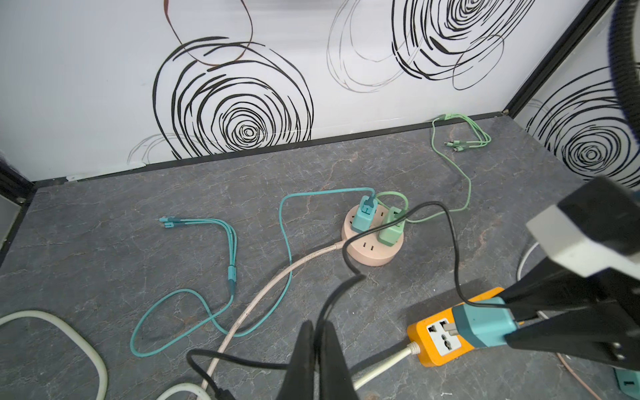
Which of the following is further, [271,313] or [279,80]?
[279,80]

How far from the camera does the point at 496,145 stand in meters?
0.559

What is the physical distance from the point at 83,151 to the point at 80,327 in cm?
31.3

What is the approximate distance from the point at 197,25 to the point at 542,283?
1.708 ft

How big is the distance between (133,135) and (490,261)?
70.0cm

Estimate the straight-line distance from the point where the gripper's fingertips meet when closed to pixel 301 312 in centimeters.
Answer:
25.1

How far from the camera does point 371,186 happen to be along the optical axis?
462 millimetres

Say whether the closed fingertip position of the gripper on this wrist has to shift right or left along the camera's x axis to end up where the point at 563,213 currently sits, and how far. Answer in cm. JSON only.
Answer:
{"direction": "right", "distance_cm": 15.0}

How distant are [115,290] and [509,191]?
0.736m

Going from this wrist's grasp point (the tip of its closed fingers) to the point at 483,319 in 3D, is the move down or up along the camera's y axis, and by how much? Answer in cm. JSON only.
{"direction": "down", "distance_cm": 4.7}

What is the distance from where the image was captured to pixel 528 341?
183 mm

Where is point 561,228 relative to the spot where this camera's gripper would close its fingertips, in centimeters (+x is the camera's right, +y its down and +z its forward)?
(14.7, -3.7, 3.9)

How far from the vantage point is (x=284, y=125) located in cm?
51.5

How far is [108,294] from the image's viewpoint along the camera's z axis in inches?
12.60

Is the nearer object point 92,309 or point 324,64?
point 92,309

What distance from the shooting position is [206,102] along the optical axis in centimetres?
43.4

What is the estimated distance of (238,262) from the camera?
358mm

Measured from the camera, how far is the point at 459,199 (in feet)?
1.507

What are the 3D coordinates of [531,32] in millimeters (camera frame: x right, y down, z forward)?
(485, -362, 507)

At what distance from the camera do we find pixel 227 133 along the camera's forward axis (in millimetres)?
490

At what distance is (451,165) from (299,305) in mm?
440

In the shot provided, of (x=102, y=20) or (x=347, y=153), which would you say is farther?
(x=347, y=153)

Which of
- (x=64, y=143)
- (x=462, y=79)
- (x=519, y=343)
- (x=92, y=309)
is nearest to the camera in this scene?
(x=519, y=343)

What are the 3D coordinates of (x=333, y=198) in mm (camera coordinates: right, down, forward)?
(31, -9, 438)

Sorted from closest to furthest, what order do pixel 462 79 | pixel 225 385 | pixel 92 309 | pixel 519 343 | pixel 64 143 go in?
pixel 519 343
pixel 225 385
pixel 92 309
pixel 64 143
pixel 462 79

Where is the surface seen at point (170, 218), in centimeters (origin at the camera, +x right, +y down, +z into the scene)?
(-25.0, 2.4, 37.9)

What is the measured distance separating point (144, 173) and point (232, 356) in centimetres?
36.8
